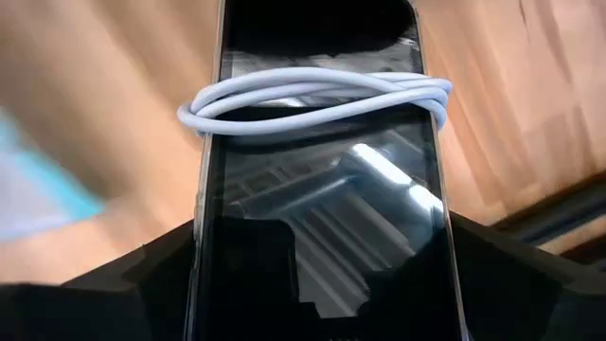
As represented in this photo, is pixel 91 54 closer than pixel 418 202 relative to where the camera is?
No

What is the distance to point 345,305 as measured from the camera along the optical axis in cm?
8.6

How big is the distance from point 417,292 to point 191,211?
0.188 m

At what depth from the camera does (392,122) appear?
0.101 meters

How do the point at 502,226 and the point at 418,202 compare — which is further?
the point at 502,226

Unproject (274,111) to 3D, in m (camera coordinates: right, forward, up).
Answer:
(-0.008, 0.095, 0.018)

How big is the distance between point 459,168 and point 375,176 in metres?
0.171

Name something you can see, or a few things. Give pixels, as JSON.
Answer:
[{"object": "white cable", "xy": [317, 99]}]

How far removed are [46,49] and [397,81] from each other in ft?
0.740

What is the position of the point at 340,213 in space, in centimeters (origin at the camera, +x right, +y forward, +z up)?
(1.2, 9.2, -1.3)

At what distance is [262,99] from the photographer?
9.3 centimetres

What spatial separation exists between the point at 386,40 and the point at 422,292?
0.082 m

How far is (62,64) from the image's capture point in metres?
0.201

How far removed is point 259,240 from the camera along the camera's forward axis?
0.088 m

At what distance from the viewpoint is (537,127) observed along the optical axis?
22.9 centimetres

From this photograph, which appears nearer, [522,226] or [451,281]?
[451,281]

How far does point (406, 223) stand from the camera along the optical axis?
93mm

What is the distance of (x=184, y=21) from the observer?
19.8 cm
